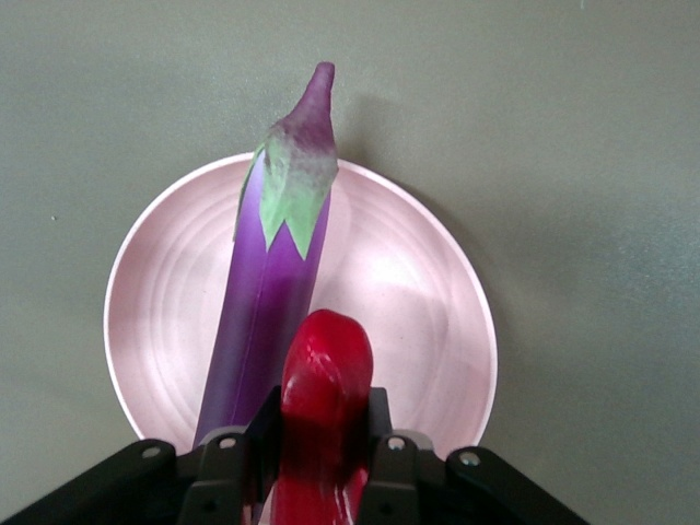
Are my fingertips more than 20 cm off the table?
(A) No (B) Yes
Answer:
A
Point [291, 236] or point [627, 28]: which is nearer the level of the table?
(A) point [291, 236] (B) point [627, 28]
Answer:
B
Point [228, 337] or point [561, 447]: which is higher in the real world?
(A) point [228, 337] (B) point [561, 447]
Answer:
A
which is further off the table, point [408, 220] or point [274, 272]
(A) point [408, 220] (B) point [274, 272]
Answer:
B
